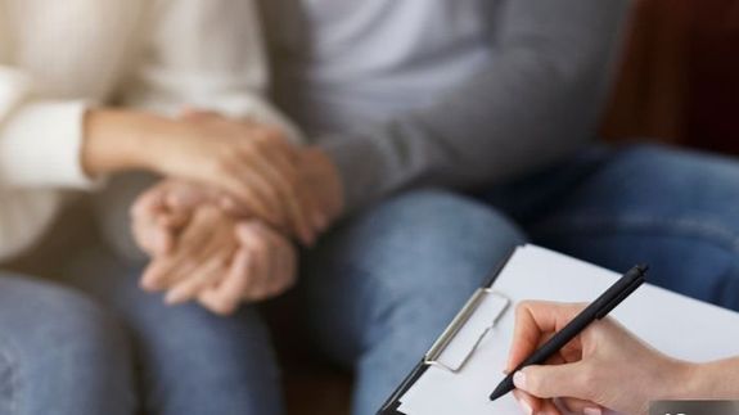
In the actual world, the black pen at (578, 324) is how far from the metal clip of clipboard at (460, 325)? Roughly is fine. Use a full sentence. As the crow flies, the black pen at (578, 324) to the metal clip of clipboard at (460, 325) is 0.1 m.
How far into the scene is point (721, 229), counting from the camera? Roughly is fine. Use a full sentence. Relative to the camera, point (721, 229) sits at a depth of 1.7 m.
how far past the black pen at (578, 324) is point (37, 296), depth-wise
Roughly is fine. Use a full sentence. Relative to the black pen at (578, 324), point (37, 296) is further back by 0.4 m.
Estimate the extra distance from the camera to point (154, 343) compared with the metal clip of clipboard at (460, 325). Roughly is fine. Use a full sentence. Compared with the metal clip of clipboard at (460, 325), point (154, 343) is farther from the lens by 0.3 m.
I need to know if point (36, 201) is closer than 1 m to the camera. No
